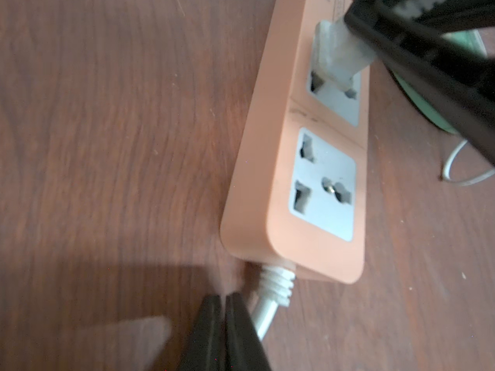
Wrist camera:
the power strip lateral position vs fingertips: Right 2.2 cm.
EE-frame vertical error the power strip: Up 3.2 cm.
